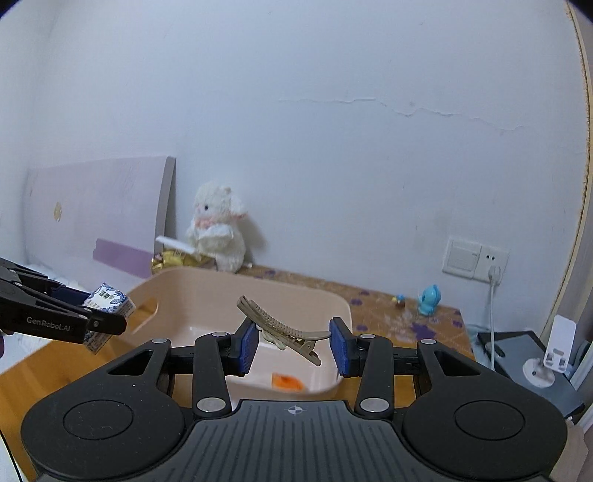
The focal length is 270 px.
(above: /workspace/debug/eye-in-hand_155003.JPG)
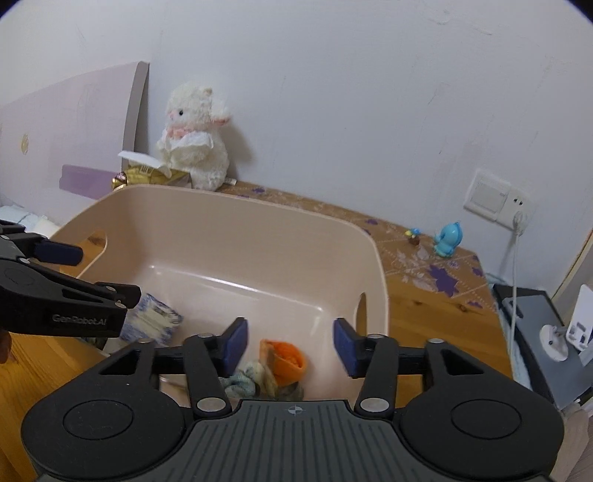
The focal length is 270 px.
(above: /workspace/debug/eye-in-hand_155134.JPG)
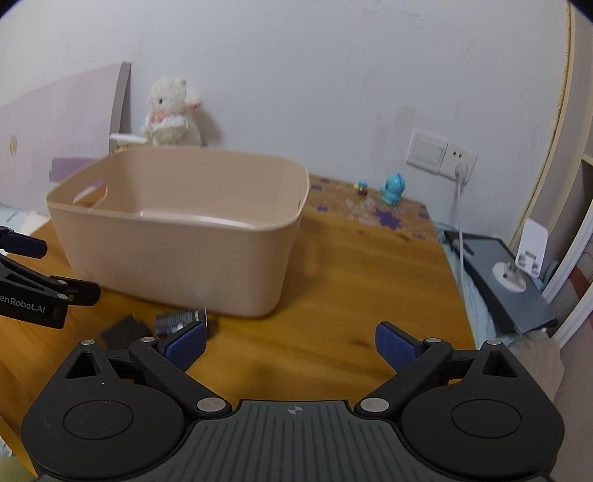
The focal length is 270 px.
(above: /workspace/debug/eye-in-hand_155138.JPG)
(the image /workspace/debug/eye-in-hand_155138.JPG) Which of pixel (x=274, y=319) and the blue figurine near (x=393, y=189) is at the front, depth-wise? Pixel (x=274, y=319).
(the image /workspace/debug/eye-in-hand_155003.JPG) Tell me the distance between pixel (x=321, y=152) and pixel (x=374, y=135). 13.6 centimetres.
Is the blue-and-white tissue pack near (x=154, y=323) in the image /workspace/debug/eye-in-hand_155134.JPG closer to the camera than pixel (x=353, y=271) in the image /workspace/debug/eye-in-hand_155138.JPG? Yes.
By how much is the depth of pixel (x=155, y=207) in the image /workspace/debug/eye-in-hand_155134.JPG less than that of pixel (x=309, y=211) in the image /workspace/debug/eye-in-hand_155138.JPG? 20.1 centimetres.
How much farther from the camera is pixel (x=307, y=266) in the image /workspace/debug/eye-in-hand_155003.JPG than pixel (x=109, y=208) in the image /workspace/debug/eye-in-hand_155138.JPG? 38.3 centimetres.
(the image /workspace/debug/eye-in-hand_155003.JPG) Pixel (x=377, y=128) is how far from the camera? 56.9 centimetres.
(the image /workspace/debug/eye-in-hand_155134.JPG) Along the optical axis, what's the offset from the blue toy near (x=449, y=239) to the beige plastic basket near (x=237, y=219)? -17.3 centimetres.
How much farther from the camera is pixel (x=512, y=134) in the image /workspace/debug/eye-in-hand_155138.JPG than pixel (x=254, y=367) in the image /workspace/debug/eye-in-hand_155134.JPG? 25.5 centimetres.
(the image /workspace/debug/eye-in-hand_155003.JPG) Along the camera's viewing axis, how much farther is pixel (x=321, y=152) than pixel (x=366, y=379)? 56.1 centimetres.
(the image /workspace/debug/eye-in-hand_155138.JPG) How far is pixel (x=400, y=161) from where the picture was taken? 60.5 centimetres.
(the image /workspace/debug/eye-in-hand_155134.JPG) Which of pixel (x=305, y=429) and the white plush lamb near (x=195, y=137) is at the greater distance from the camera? The white plush lamb near (x=195, y=137).
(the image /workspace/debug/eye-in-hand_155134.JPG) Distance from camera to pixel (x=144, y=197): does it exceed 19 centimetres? Yes.
